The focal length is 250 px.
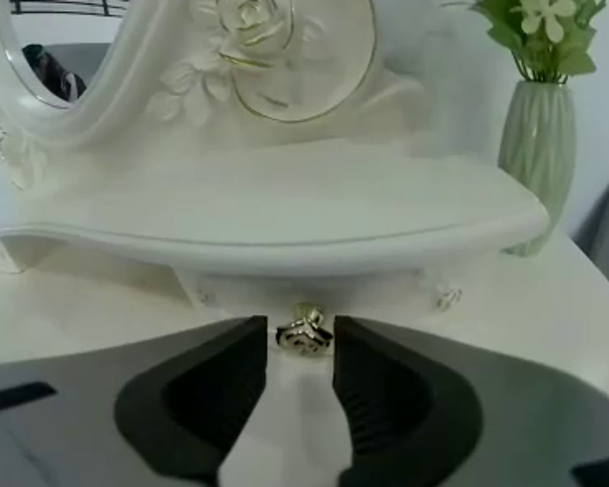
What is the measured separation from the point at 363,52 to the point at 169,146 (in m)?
0.20

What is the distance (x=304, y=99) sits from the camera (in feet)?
0.53

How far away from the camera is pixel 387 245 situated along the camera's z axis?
3.93 inches

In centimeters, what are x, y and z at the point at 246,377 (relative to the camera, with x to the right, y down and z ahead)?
(-2.2, 5.4, 9.6)

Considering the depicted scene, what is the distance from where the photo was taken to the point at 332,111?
16.4 centimetres

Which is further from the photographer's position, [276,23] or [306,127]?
[306,127]

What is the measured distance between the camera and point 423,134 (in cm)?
16.6

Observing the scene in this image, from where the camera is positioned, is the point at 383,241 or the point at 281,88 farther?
the point at 281,88

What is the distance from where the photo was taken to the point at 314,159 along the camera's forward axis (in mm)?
155

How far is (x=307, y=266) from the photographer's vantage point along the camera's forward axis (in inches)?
4.11

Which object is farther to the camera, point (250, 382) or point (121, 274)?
point (121, 274)

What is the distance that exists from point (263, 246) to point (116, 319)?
19.3 cm

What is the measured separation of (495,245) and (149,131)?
279 mm

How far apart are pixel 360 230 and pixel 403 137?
0.11 metres

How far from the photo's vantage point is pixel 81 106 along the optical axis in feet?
0.61

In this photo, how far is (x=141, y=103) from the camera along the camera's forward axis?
18.5cm

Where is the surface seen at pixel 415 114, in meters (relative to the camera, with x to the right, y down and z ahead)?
(0.083, -0.092, 0.159)
